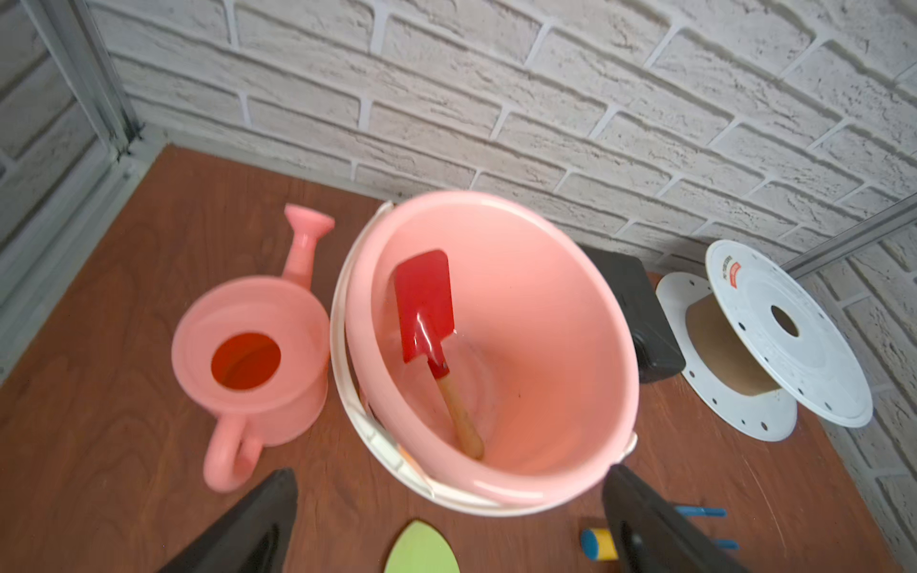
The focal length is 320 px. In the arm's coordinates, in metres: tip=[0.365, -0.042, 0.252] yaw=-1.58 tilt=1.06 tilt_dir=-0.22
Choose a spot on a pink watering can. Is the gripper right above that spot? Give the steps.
Pink watering can: at (250, 343)
Going straight down, the gripper lands at: (353, 497)
Error right in the picture ≈ -0.098 m
Error up in the picture ≈ 0.087 m
Picture right, in the arm's axes = (cos(yaw), sin(yaw)) = (cos(-1.58), sin(-1.58)) = (-0.009, -1.000)
Picture up, in the arm's axes = (-sin(yaw), cos(yaw)) = (1.000, -0.009)
Move = error right · picture right + error up · picture up = -0.098 · (-0.009, -1.000) + 0.087 · (1.000, -0.009) = (0.088, 0.097) m
Target = tip + move = (0.365, -0.042) + (0.088, 0.097) = (0.453, 0.055) m
Length of the move = √(0.088² + 0.097²) = 0.131 m
Lined up (within 0.02 m)? 0.131 ≥ 0.02, so no
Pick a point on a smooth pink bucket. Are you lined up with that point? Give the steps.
Smooth pink bucket: at (539, 353)
Going straight down, the gripper lands at: (353, 497)
Error right in the picture ≈ 0.154 m
Error up in the picture ≈ 0.116 m
Picture right, in the arm's axes = (cos(yaw), sin(yaw)) = (cos(-1.58), sin(-1.58)) = (-0.009, -1.000)
Picture up, in the arm's axes = (-sin(yaw), cos(yaw)) = (1.000, -0.009)
Move = error right · picture right + error up · picture up = 0.154 · (-0.009, -1.000) + 0.116 · (1.000, -0.009) = (0.115, -0.155) m
Target = tip + move = (0.365, -0.042) + (0.115, -0.155) = (0.480, -0.197) m
Length of the move = √(0.115² + (-0.155)²) = 0.193 m
Lined up (within 0.02 m)? 0.193 ≥ 0.02, so no
